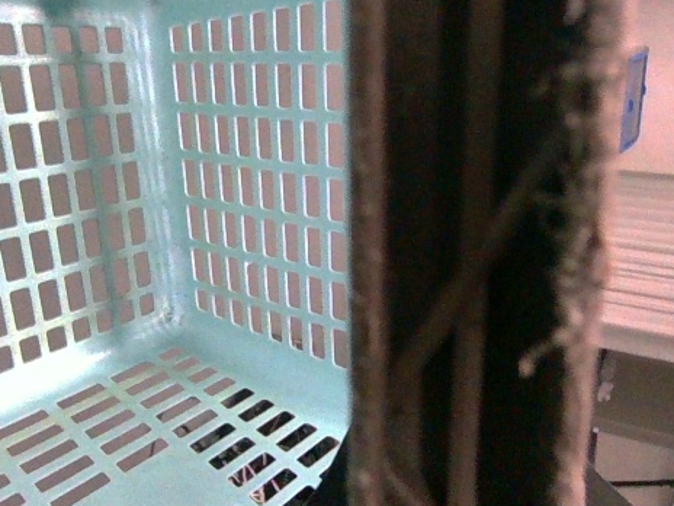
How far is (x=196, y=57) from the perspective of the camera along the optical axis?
0.299 m

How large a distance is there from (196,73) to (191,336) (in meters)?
0.155

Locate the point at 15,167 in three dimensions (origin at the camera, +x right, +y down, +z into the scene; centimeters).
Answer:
(-15.2, -4.1, 28.3)

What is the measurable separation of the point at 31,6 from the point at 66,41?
0.020 m

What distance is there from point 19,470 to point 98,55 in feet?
0.657

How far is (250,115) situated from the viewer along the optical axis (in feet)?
0.951

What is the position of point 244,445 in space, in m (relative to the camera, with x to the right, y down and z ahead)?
(-0.044, 0.093, 0.288)

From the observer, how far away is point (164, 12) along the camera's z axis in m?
0.296

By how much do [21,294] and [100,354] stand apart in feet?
0.187

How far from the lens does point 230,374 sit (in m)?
0.331

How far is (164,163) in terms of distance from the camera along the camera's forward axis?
13.25 inches

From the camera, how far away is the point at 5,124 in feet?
0.901

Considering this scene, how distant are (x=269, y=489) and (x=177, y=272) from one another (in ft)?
0.482

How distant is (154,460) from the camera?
0.922 feet

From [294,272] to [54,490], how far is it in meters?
0.144

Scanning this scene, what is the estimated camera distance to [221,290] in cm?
34.5

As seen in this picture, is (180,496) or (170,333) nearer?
(180,496)

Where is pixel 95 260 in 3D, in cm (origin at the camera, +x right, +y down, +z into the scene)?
(-13.1, 0.4, 32.4)

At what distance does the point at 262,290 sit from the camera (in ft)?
1.061
